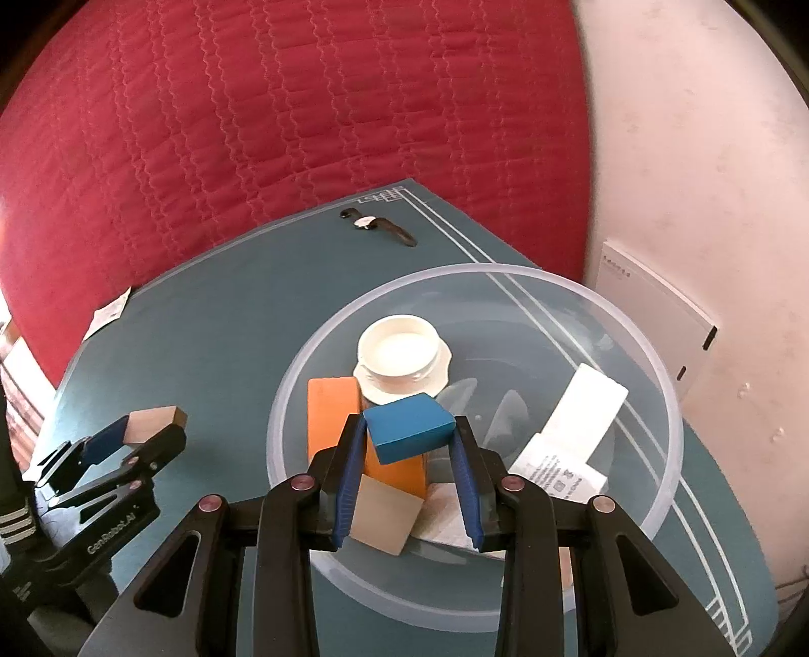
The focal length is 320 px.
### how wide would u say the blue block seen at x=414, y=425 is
Approximately 3.0cm

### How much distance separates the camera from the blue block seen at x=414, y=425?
Approximately 11.2cm

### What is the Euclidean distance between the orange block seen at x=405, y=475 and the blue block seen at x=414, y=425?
Approximately 4.7cm

